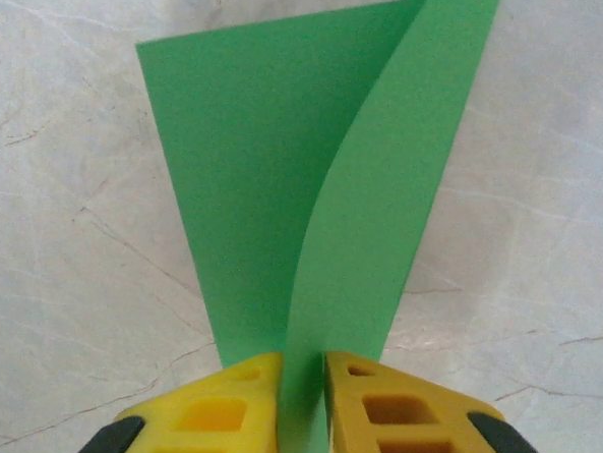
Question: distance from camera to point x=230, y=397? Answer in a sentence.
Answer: As far as I can tell, point x=230, y=397 is 7.1 cm from the camera.

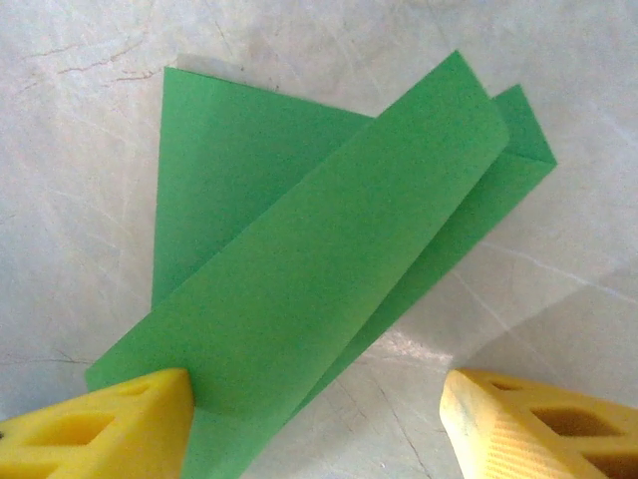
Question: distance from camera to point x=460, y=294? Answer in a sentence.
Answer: As far as I can tell, point x=460, y=294 is 8.3 cm from the camera.

